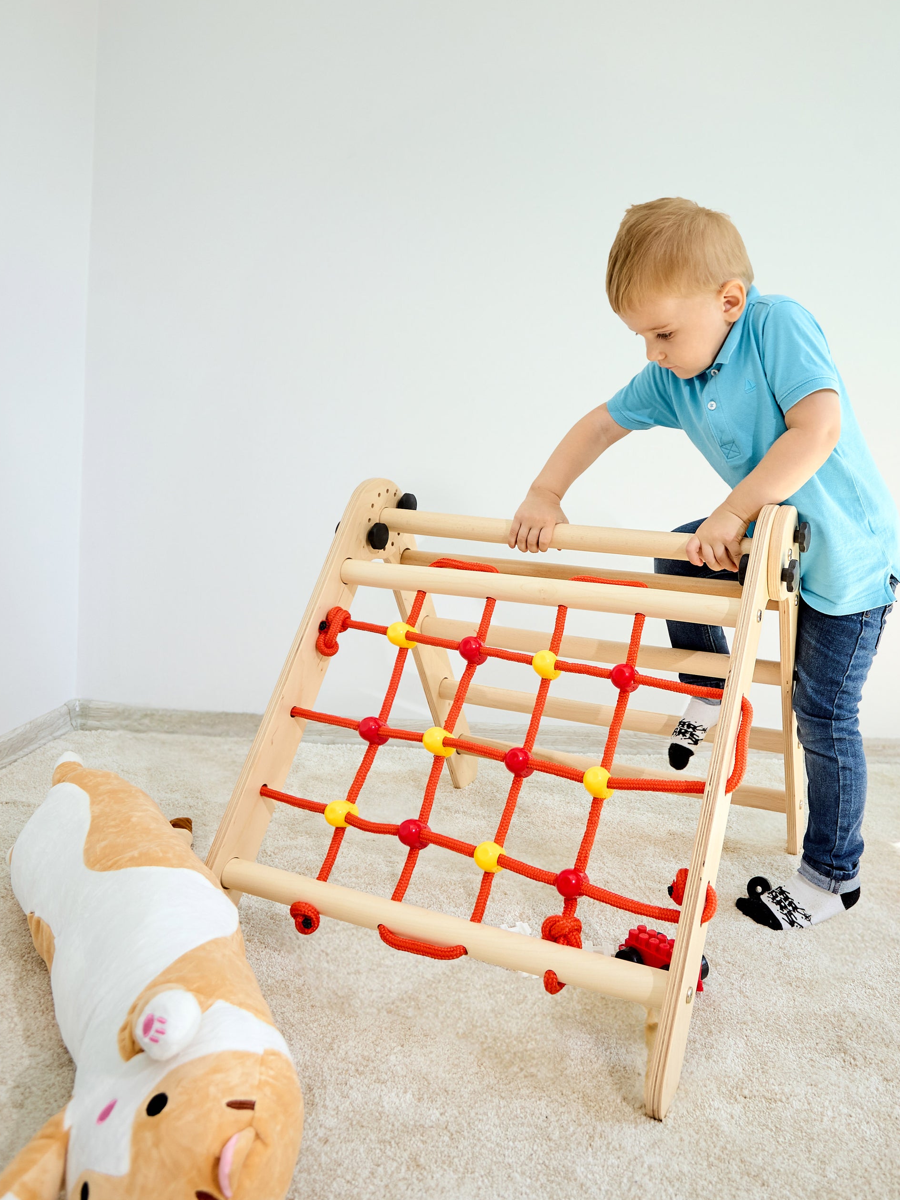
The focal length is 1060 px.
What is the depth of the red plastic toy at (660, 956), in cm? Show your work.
Edge pixels: (626, 939), (707, 973)
True size ~ 10.1 cm
Size in pixels = sqrt((707 - 626)**2 + (973 - 939)**2) = 88 px
Distance = focal length * true size / size in pixels = 1060 * 10.1 / 88 = 121.7 cm
